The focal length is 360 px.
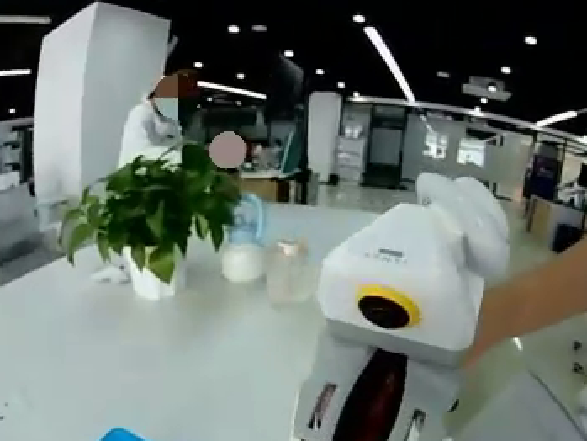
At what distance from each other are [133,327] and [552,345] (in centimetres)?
237.3

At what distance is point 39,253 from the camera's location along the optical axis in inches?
78.74

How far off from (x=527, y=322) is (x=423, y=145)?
18.726ft

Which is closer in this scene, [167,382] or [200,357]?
[167,382]

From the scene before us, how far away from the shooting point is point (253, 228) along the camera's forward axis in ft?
2.707

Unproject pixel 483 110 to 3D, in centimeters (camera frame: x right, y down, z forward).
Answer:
(294.5, -193.6, 499.8)

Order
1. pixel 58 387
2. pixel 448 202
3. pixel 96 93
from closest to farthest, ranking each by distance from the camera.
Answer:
pixel 448 202, pixel 58 387, pixel 96 93

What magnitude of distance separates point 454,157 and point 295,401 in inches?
222.67

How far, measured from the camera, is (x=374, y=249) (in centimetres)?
13.9

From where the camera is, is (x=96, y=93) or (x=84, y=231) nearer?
(x=84, y=231)

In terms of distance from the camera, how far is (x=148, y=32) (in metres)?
2.603

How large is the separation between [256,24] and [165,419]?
4286mm

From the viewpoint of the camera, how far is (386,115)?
555.7 cm

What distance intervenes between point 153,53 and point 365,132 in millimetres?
3849

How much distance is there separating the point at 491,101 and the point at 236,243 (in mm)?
5645

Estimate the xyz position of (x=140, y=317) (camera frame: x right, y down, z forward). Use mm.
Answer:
(-321, 183, 667)

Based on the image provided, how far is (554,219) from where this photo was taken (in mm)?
3868

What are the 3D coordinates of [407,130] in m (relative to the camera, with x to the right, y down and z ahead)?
(1.797, -1.528, 5.487)

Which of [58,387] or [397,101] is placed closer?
[58,387]

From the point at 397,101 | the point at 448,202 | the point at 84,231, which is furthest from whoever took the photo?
the point at 397,101

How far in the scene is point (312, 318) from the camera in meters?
0.683

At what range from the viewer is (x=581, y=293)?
0.751ft

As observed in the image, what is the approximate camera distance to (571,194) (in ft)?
13.336
